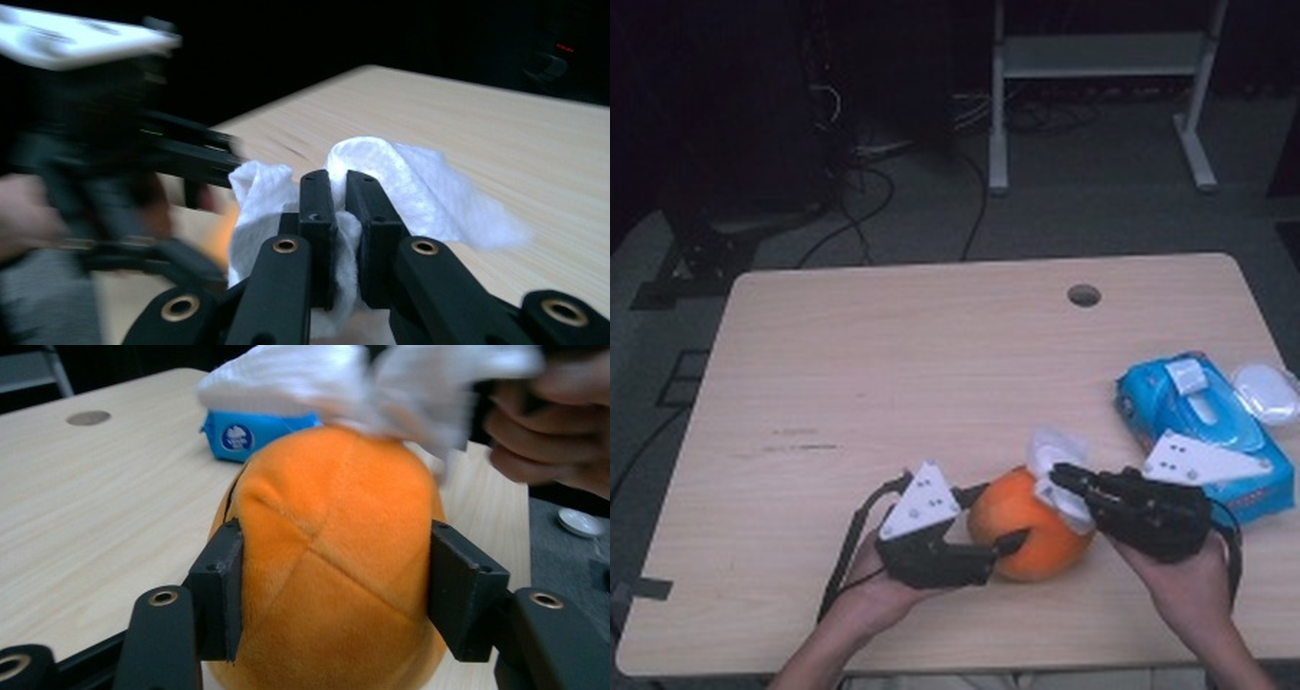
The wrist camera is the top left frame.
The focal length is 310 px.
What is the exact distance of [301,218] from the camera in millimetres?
77

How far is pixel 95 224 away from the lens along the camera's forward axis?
14.1 centimetres

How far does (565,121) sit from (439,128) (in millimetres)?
151

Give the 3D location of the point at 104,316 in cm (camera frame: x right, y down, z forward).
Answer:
(-16.8, 12.1, 26.0)

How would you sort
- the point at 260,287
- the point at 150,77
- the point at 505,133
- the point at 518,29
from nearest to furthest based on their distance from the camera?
the point at 260,287, the point at 150,77, the point at 505,133, the point at 518,29

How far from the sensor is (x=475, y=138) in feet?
1.294

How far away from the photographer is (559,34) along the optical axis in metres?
1.547

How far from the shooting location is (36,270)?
1.297 meters

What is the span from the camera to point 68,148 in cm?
15.6

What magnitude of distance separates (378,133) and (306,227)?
0.388 meters

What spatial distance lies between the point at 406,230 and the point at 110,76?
158 millimetres

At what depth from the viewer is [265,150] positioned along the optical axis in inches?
17.93

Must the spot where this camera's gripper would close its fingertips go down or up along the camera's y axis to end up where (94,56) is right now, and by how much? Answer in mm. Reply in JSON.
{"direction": "up", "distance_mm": 61}

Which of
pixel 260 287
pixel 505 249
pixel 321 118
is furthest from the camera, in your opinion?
pixel 321 118

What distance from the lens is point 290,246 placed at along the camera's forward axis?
71mm

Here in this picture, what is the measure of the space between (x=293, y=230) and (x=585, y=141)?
1.393 ft

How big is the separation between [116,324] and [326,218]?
261 millimetres

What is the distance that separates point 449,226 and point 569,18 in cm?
202.0

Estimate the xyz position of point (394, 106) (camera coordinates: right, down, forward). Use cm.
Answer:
(14.7, -10.6, 50.8)

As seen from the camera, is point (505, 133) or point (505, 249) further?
point (505, 133)

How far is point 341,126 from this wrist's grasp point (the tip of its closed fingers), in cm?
38.2

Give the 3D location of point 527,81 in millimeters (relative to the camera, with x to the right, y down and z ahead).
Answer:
(1076, -441, 1500)

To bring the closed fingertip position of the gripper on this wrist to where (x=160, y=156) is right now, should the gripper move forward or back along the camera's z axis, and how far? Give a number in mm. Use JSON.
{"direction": "forward", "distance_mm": 66}

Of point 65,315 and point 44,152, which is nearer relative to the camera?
point 44,152

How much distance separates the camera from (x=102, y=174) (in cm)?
15.8

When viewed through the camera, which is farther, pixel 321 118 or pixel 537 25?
pixel 537 25

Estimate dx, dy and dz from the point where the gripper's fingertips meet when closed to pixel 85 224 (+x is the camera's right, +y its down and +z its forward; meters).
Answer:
(-0.104, 0.016, 0.023)
